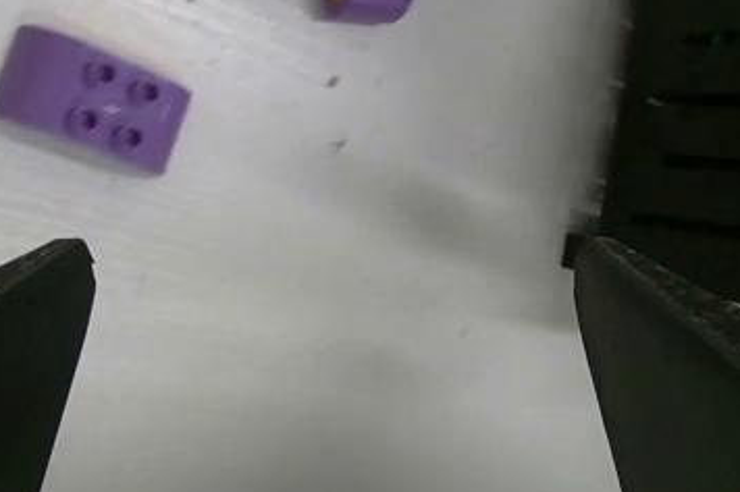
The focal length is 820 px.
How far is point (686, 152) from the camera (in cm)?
39.5
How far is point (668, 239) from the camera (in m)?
0.393
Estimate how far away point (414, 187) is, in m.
0.371
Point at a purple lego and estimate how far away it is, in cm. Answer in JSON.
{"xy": [65, 88], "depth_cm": 25.4}
